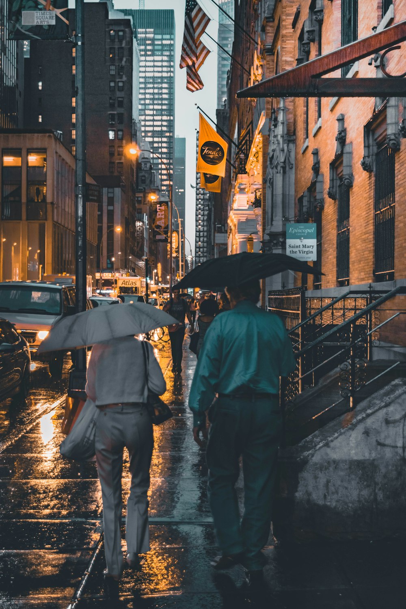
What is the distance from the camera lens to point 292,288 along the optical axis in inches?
427

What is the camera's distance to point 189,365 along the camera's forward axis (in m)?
19.6

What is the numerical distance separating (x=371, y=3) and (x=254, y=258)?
29.5ft

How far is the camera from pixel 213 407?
15.9 ft

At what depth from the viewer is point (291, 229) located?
45.3 feet

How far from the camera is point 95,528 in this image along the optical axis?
5629 mm

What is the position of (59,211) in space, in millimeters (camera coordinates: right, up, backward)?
(-14830, 9559, -69250)

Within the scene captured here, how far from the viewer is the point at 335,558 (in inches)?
198

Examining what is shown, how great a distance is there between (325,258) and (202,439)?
8725 millimetres

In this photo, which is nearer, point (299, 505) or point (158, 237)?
point (299, 505)

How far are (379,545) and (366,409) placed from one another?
3.50 ft

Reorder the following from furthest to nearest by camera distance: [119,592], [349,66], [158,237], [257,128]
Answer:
1. [158,237]
2. [257,128]
3. [349,66]
4. [119,592]

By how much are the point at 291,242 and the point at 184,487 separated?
25.9ft

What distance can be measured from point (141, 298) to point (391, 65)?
2015cm

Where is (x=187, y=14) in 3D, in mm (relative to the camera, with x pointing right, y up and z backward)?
(-577, 10694, -24812)

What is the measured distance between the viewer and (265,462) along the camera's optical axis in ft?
15.4

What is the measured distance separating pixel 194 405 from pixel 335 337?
22.9 ft

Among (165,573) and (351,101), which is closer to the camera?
(165,573)

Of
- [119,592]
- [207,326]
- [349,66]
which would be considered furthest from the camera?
[349,66]

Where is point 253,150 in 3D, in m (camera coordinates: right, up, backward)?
(2.46, 7.49, -32.69)

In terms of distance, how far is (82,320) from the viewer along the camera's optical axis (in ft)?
15.4

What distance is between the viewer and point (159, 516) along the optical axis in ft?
19.6

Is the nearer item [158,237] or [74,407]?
[74,407]
